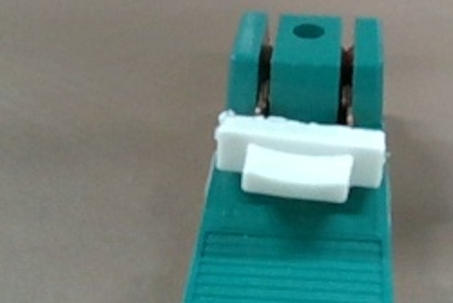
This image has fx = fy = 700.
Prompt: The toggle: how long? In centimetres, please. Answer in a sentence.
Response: The estimate for the length of the toggle is 3.7 cm.

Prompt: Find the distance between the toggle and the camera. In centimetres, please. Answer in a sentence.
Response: The camera sees the toggle at a depth of 15.5 cm.

